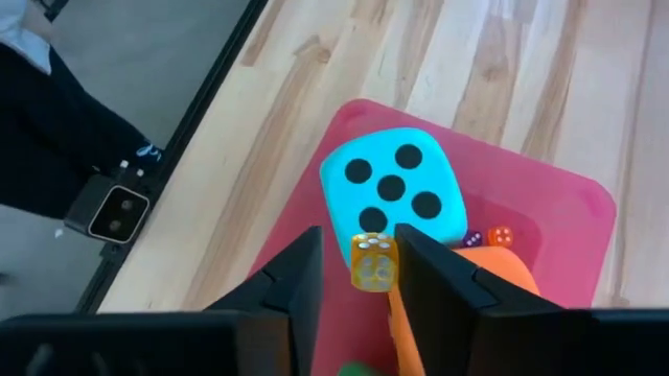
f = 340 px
(1) Which would the camera see as farther away: the teal die at (389, 182) or the tiny yellow die at (374, 257)?
Solution: teal die
(2) I'm curious how wide the tiny yellow die at (374, 257) is. (in meters) Number only.
Solution: 0.013
